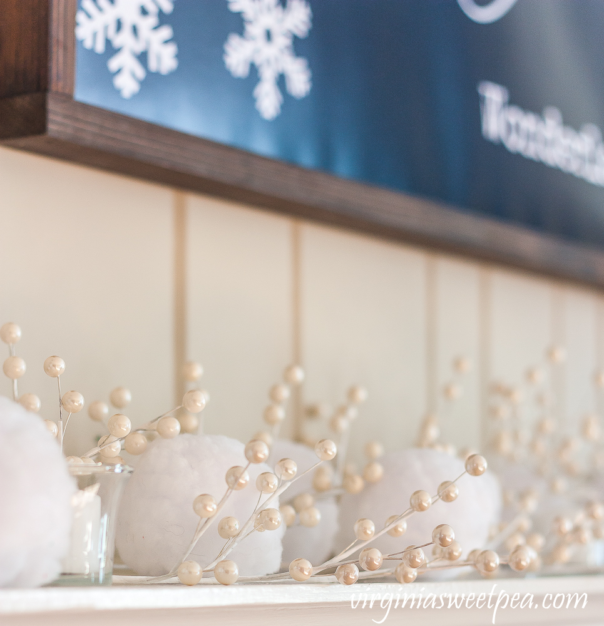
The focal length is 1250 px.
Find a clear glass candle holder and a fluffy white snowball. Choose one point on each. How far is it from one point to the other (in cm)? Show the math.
Clear glass candle holder: pixel (93, 523), depth: about 61.7 cm
Fluffy white snowball: pixel (174, 514), depth: about 65.7 cm
Difference across the image: about 3.6 cm
Depth difference = 65.7 - 61.7 = 4.0 cm
Straight-line distance = sqrt(difference across the image^2 + depth difference^2) = sqrt(3.6^2 + 4.0^2) = 5.4 cm
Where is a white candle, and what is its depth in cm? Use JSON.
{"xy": [84, 533], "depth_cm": 61.0}
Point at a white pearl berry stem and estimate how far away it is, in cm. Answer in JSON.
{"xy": [253, 517], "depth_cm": 64.4}
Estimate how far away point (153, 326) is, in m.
0.818
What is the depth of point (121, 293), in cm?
80.0
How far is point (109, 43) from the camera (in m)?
0.739
